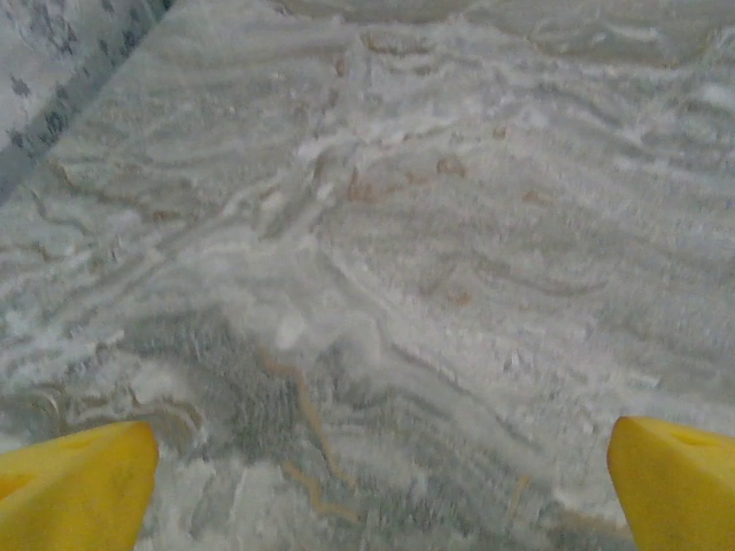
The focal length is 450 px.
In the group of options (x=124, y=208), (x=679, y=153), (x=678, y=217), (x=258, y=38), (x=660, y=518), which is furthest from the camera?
(x=258, y=38)

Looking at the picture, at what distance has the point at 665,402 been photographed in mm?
142

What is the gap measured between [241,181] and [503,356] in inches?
6.03

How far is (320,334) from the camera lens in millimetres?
172

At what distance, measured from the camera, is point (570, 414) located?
144 millimetres

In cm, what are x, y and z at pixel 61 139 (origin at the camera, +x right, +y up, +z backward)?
(-19.0, 8.3, -27.1)

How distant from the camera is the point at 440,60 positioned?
27.1 centimetres

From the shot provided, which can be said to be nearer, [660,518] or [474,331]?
[660,518]

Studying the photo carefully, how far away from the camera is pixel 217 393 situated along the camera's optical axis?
163 mm

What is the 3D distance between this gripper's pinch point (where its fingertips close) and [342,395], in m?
0.066

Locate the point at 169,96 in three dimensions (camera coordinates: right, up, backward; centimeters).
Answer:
(-13.0, 11.4, -28.5)

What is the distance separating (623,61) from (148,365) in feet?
0.934

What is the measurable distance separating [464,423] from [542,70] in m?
0.206

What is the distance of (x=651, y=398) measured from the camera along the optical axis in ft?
0.471

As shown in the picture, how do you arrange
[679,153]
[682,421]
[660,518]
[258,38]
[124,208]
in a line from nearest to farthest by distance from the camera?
[660,518] → [682,421] → [679,153] → [124,208] → [258,38]

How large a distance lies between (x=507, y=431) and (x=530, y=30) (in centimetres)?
25.1

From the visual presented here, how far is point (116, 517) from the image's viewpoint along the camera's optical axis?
81mm

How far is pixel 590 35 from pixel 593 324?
0.662 feet

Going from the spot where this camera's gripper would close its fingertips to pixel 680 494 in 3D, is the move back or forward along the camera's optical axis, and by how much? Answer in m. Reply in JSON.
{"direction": "back", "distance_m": 0.021}

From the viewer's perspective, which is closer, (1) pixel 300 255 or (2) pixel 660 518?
(2) pixel 660 518

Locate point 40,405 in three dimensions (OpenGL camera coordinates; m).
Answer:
(-0.126, -0.049, -0.169)

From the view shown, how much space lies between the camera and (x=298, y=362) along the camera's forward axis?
0.547 feet

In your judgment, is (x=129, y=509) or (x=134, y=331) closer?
(x=129, y=509)

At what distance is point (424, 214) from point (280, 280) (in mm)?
69

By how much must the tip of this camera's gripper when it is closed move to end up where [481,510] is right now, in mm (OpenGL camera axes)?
(31, -34, -38)

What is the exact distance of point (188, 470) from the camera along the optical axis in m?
0.148

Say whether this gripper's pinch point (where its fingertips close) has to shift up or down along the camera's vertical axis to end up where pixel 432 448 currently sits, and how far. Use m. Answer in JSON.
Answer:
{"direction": "down", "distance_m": 0.020}
